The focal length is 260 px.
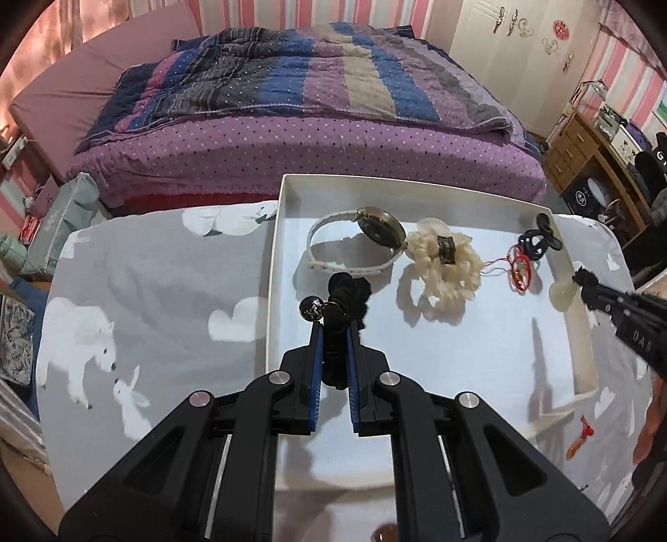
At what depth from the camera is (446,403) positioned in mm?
64

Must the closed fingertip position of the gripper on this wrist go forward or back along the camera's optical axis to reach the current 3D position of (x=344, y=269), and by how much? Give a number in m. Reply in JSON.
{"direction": "forward", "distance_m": 0.060}

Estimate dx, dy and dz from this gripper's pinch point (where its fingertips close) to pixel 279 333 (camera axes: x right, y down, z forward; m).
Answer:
(-0.039, 0.014, 0.050)

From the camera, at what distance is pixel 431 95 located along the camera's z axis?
0.81m

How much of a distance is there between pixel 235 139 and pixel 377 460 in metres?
0.86

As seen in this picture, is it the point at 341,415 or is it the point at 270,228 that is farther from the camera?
the point at 270,228

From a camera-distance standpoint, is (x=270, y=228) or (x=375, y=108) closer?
(x=270, y=228)

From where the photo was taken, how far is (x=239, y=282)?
7.74 inches

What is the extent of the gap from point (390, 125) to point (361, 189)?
2.270ft

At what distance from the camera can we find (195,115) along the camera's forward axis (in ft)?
2.35

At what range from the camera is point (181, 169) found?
750mm

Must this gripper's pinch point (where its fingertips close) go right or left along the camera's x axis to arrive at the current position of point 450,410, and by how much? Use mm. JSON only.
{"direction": "right", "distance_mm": 35}

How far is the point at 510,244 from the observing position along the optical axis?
0.802ft

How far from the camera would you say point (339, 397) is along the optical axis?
16.5 cm

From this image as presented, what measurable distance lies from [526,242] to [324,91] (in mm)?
829

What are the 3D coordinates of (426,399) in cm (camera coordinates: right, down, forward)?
(2.7, 3.8, 6.4)

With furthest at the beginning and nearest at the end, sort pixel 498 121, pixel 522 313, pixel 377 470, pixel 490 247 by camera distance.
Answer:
pixel 498 121, pixel 490 247, pixel 522 313, pixel 377 470

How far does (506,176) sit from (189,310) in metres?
1.10

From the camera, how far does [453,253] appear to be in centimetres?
20.7

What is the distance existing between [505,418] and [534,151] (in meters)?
1.17

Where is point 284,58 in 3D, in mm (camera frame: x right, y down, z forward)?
(-236, -1010, 940)

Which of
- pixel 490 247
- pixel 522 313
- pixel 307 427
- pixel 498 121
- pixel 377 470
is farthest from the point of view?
pixel 498 121

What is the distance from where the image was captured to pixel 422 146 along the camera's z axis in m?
0.76

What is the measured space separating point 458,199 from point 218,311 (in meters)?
0.24

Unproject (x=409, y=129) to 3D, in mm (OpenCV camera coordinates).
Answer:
(258, -464, 763)

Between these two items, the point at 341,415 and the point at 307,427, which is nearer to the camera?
the point at 307,427

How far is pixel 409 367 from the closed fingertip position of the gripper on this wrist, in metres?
0.09
